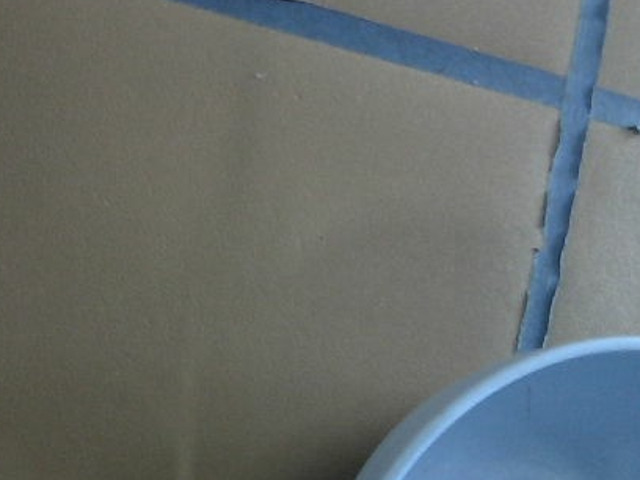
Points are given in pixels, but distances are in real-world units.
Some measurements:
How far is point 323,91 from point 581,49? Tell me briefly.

It's about 0.081 meters.

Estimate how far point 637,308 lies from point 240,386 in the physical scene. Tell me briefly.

Around 0.123 meters.

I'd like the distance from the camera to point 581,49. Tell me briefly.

Somewhere near 0.221 meters.

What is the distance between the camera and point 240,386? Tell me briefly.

Roughly 0.191 meters from the viewpoint.

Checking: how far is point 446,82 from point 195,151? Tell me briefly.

Best guess: 0.074 meters.

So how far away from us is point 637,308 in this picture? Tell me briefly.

Approximately 0.222 meters.

